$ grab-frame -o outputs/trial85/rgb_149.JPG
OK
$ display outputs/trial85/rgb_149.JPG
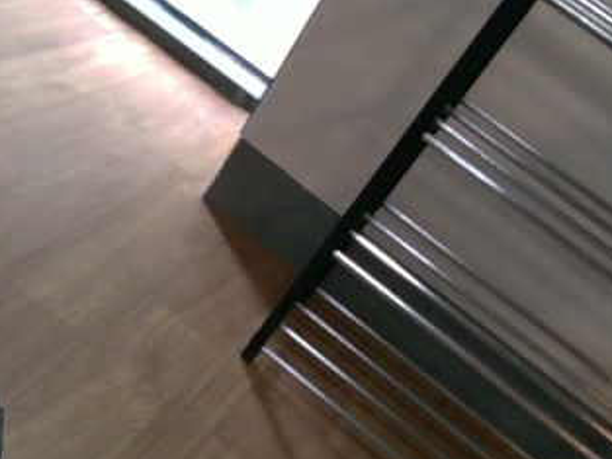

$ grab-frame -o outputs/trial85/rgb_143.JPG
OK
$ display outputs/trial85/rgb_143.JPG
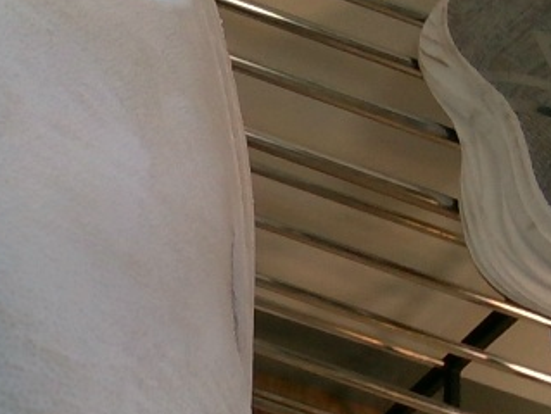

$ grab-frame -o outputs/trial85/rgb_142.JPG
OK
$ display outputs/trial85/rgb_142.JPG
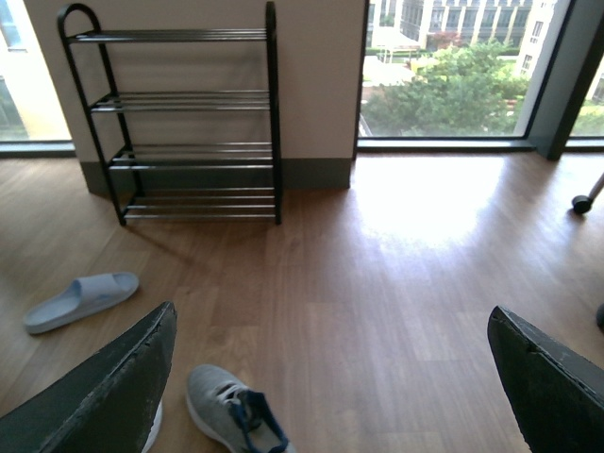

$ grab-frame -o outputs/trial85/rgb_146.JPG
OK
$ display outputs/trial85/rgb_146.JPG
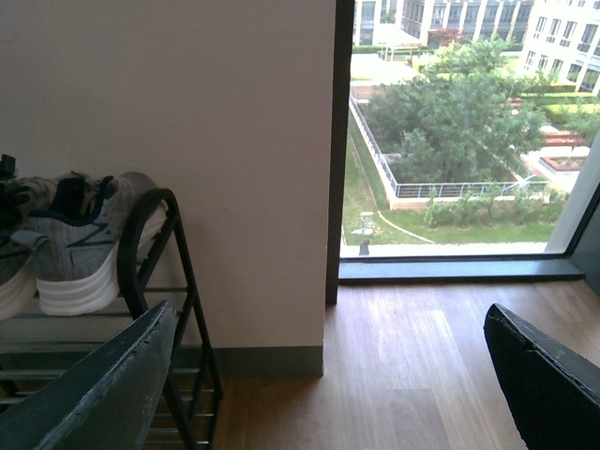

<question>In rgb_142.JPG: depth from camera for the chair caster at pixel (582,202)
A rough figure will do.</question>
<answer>1172mm</answer>
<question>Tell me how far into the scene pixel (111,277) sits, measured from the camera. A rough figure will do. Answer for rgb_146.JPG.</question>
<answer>404mm</answer>
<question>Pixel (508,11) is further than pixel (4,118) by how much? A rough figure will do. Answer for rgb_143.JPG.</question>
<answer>308mm</answer>
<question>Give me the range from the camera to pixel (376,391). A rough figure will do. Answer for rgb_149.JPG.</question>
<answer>1070mm</answer>
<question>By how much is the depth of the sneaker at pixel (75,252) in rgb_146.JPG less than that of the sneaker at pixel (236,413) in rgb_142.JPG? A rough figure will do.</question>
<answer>117mm</answer>
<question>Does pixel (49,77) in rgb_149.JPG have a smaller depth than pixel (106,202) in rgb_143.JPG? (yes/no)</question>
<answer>no</answer>
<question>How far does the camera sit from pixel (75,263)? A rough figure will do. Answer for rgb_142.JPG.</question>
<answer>944mm</answer>
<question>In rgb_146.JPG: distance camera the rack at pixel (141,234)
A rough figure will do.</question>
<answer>430mm</answer>
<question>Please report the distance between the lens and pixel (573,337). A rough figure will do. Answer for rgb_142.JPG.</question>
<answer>768mm</answer>
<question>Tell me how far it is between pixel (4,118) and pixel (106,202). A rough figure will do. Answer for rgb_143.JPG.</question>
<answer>12mm</answer>
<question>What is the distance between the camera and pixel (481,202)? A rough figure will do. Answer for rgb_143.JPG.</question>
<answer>326mm</answer>
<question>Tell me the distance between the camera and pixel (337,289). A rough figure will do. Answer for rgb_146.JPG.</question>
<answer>1145mm</answer>
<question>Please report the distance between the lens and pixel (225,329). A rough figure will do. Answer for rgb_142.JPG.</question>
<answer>774mm</answer>
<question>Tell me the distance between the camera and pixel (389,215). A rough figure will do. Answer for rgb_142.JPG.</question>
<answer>1151mm</answer>
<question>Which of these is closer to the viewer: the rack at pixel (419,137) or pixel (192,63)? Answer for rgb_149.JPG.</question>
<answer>the rack at pixel (419,137)</answer>
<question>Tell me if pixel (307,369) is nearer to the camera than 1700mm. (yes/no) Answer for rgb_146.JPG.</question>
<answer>yes</answer>
